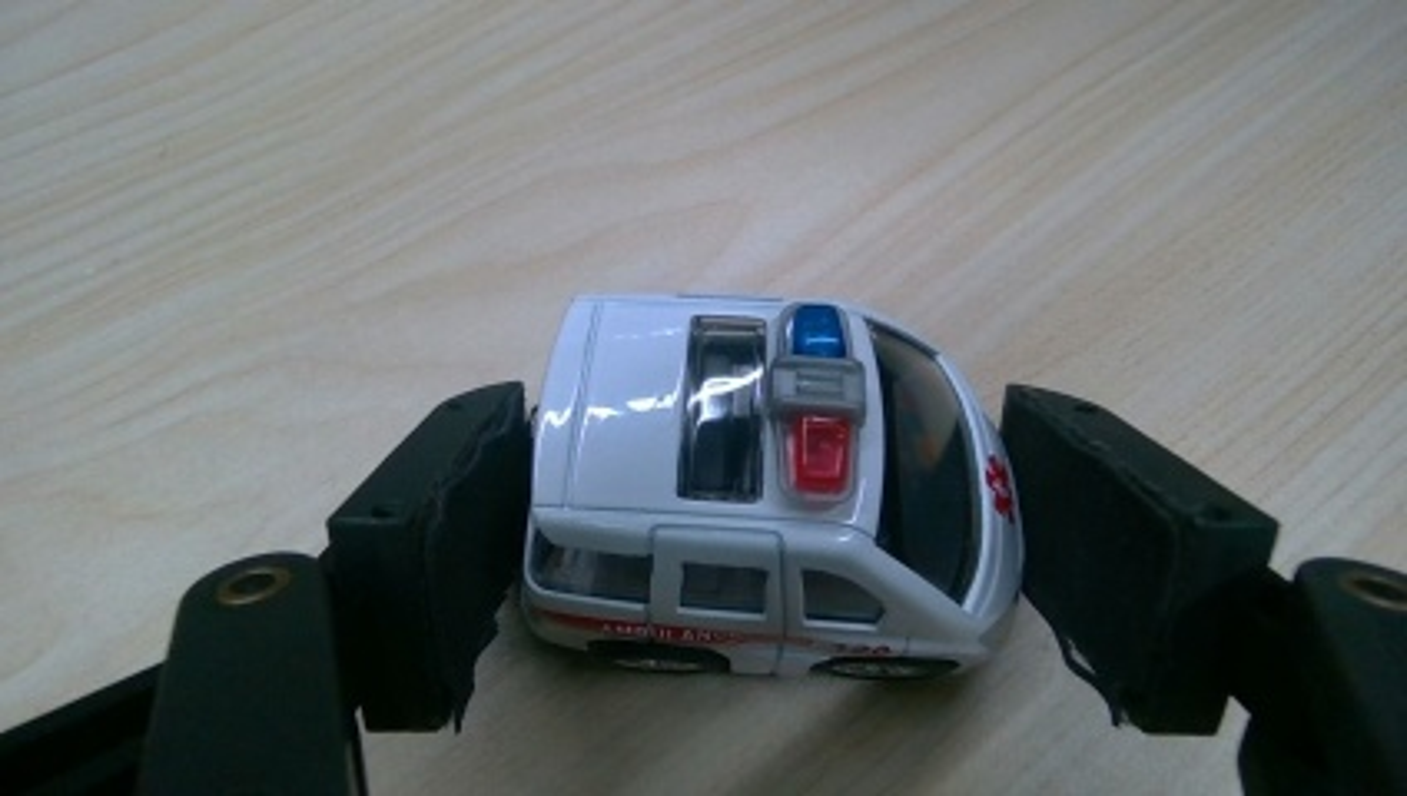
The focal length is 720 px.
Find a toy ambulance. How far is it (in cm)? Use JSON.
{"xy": [771, 489], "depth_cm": 7.5}
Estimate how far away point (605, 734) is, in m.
0.097
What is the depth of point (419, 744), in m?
0.097
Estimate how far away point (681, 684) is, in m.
0.100
